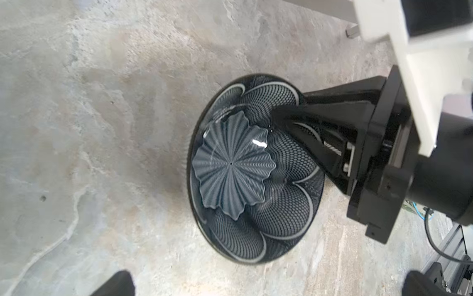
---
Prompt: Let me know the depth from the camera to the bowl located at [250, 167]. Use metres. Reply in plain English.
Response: Relative to the camera, the bowl located at [250, 167] sits at a depth of 0.199 m.

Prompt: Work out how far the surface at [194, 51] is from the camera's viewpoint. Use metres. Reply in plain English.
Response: The camera is separated from the surface at [194, 51] by 0.229 m.

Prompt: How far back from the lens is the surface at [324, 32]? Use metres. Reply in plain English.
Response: The camera is separated from the surface at [324, 32] by 0.349 m.

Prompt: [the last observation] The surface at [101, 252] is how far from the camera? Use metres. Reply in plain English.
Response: The distance from the camera to the surface at [101, 252] is 0.180 m.

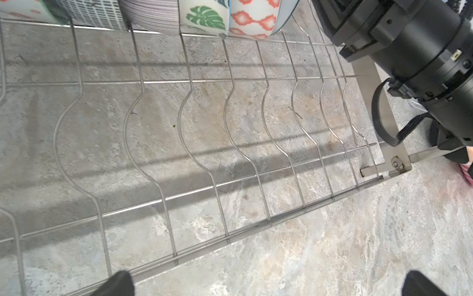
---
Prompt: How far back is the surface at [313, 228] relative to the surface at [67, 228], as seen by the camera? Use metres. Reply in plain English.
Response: Relative to the surface at [67, 228], the surface at [313, 228] is further back by 0.085 m.

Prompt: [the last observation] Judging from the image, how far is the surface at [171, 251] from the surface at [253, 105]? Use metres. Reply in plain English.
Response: The vector from the surface at [171, 251] to the surface at [253, 105] has a length of 0.154 m.

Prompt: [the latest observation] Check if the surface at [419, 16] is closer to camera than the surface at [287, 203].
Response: yep

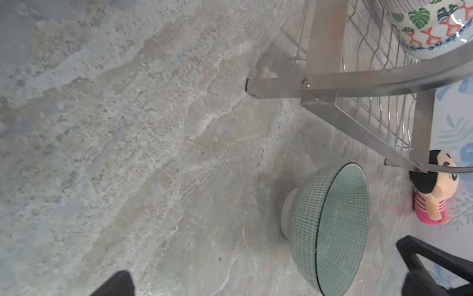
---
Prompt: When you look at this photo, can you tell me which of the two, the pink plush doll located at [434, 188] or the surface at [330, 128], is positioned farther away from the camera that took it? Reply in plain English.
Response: Given the pink plush doll located at [434, 188] and the surface at [330, 128], the farther one from the lens is the pink plush doll located at [434, 188].

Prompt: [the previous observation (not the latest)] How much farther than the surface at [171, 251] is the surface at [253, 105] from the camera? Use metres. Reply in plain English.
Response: Relative to the surface at [171, 251], the surface at [253, 105] is further back by 0.067 m.

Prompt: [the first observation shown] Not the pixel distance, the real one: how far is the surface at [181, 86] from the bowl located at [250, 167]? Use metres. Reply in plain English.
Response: The Euclidean distance from the surface at [181, 86] to the bowl located at [250, 167] measures 0.080 m.

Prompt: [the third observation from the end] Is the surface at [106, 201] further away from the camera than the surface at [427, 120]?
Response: yep

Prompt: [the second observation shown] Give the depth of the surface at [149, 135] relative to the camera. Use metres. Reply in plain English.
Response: The surface at [149, 135] sits 0.250 m from the camera.

